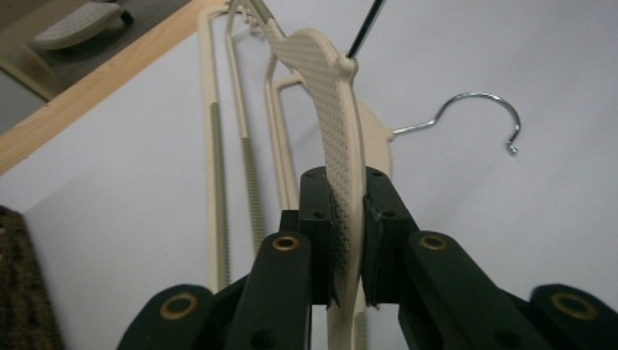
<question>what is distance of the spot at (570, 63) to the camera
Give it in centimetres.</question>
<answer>Looks like 20.3cm.</answer>
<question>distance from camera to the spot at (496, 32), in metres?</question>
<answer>Roughly 0.229m from the viewpoint.</answer>
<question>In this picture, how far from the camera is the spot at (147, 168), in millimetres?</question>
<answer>I'd say 244mm.</answer>
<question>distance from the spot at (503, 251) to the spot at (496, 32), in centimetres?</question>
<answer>Estimated: 16.3cm.</answer>
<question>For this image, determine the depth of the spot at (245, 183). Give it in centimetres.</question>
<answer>It's roughly 21.6cm from the lens.</answer>
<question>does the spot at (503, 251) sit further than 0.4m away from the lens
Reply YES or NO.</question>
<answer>NO</answer>
